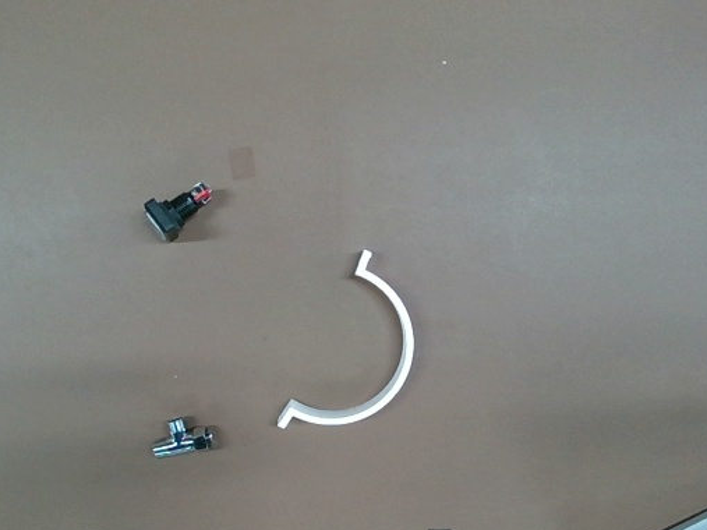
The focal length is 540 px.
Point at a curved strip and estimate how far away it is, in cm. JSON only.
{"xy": [294, 410], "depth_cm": 53.3}
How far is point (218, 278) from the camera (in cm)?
53.9
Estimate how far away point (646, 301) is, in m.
0.53
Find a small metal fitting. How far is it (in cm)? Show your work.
Pixel: (183, 440)
Edge pixels: (159, 439), (210, 430)
Apparent span = sqrt((210 - 159)**2 + (439 - 430)**2) = 52 px
Actual span ~ 5.3 cm
Depth = focal length * actual span / apparent span = 540 * 5.3 / 52 = 55.0 cm
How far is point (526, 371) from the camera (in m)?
0.54
